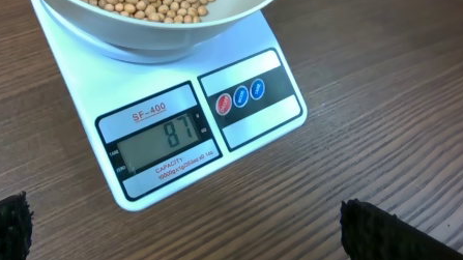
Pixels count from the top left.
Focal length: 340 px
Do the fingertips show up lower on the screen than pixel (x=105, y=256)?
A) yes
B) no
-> B
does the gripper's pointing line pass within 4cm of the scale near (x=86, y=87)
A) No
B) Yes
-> A
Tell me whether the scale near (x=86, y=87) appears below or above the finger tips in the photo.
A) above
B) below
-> A
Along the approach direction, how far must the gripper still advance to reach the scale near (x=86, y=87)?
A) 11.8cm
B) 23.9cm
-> A
